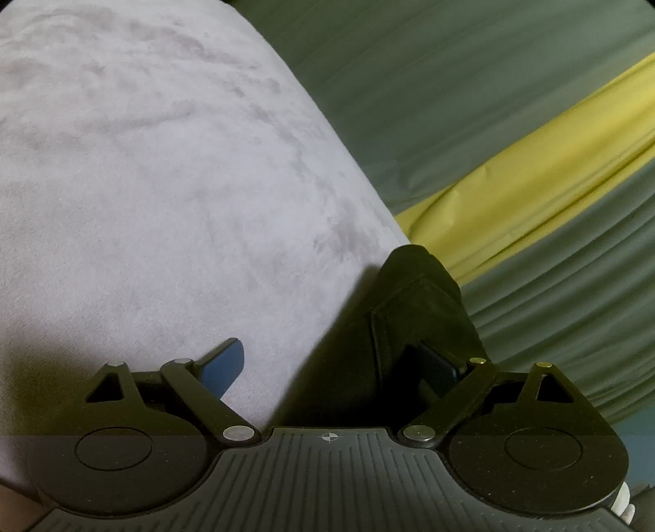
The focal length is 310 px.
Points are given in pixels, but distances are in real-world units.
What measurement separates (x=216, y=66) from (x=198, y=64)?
1.03 inches

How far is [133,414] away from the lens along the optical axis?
0.060 m

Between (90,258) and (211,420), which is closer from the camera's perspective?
(211,420)

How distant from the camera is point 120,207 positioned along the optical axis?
0.442 feet

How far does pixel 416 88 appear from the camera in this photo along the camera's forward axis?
877mm

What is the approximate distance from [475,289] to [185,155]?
1138 millimetres

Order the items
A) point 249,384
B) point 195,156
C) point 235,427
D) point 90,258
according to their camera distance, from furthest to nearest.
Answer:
point 195,156, point 249,384, point 90,258, point 235,427

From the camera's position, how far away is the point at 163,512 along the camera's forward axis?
3.5cm

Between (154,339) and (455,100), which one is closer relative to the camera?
(154,339)

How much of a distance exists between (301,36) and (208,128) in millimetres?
1065

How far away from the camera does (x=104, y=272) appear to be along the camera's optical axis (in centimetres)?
11.6

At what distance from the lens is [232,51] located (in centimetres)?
30.3

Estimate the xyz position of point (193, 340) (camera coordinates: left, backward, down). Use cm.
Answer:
(6.9, -14.5, 3.4)

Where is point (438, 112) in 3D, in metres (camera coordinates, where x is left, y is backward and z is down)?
(-0.356, -0.881, -0.531)

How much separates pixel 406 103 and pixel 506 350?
107.9cm

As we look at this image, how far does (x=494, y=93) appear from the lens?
0.784m

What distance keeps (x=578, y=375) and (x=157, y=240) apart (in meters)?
1.700

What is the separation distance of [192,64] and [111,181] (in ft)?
0.617

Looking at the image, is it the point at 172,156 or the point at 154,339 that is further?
the point at 172,156

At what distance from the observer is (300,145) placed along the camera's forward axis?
32.3 cm

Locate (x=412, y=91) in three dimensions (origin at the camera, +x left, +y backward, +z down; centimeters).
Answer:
(-27.4, -88.7, -61.1)

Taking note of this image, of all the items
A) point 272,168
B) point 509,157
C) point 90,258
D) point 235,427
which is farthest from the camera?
point 509,157

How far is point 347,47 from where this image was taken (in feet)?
2.946
